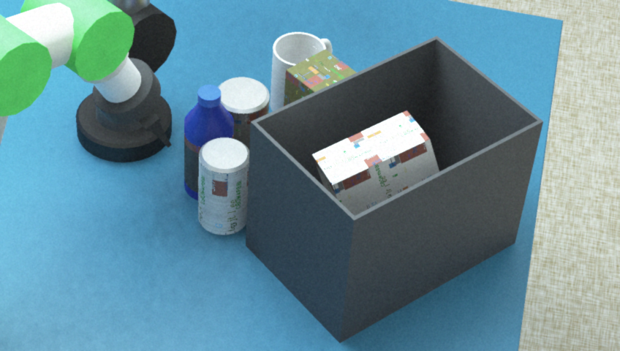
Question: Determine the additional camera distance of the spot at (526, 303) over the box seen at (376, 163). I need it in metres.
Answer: About 1.12m.

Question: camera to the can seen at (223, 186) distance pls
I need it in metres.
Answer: About 1.83m.

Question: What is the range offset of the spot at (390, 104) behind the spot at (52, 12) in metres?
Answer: About 0.27m.

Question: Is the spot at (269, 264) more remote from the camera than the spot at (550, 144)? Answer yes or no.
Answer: No.

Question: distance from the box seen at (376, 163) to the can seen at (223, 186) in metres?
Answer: About 0.22m.

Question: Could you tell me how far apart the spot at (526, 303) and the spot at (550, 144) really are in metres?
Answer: About 0.48m.

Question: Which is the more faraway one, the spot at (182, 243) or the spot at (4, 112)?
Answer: The spot at (182, 243).

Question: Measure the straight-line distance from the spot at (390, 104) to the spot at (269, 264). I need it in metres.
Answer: About 0.27m.

